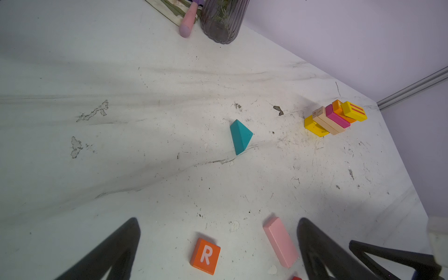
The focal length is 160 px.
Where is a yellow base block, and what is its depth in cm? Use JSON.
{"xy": [310, 124], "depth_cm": 40.3}
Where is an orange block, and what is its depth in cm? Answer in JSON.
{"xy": [206, 254], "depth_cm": 20.1}
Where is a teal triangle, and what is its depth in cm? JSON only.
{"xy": [241, 134], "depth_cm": 28.4}
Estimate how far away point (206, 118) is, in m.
0.303
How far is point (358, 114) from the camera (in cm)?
34.3
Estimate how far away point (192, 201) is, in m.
0.234
